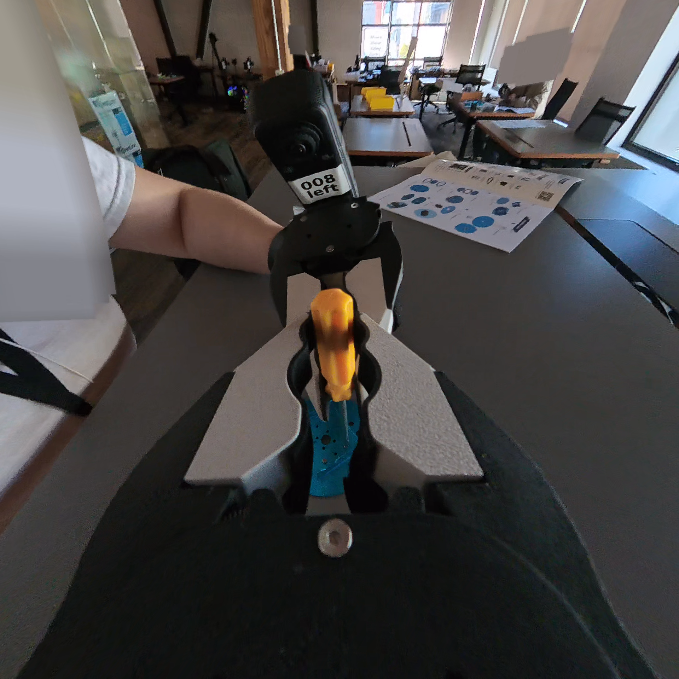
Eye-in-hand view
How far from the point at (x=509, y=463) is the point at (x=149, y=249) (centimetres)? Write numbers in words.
forty-six centimetres
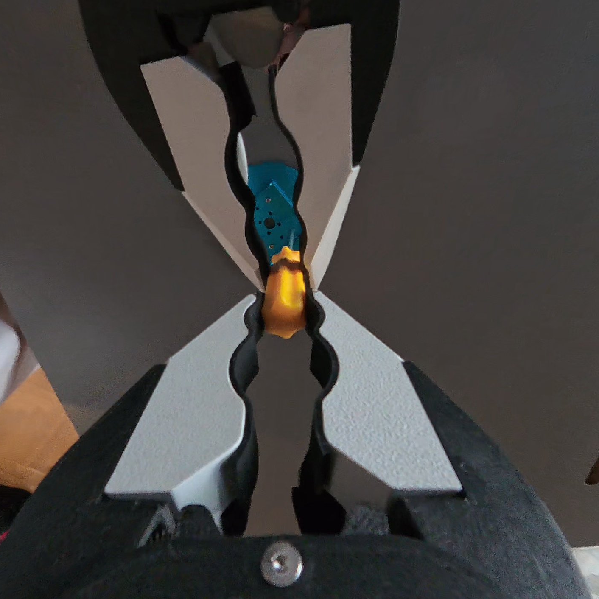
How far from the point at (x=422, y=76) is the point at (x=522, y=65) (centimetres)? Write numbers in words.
six centimetres
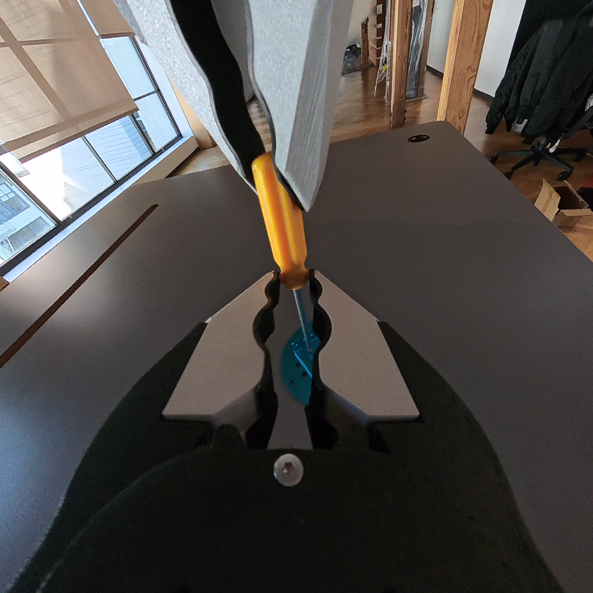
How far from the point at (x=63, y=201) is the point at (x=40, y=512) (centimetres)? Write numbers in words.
four hundred forty-five centimetres
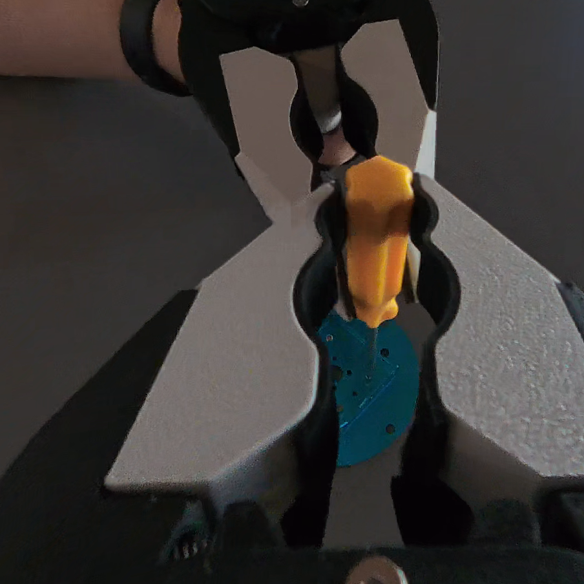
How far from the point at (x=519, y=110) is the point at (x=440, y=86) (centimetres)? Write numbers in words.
six centimetres
